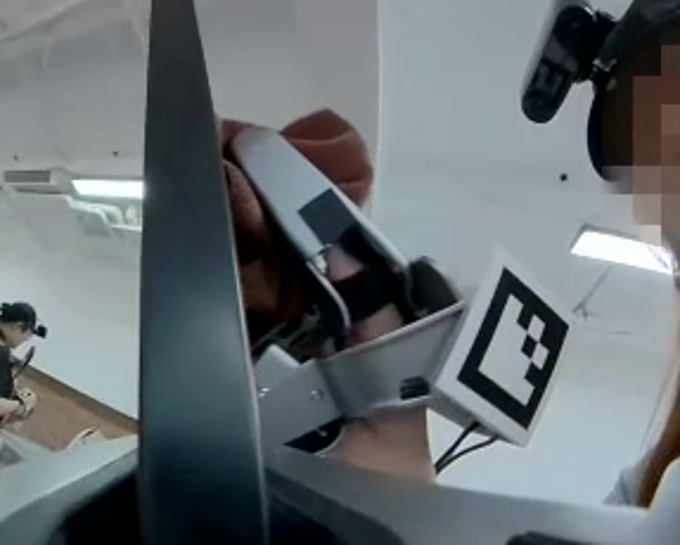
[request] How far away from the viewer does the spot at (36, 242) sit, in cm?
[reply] ~409.5 cm
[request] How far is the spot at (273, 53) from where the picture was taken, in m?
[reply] ~2.225 m
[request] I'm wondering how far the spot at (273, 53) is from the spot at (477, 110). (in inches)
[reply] ~54.8 in
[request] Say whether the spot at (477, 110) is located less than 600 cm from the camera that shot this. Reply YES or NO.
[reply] YES
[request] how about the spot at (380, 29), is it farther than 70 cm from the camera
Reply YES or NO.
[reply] YES
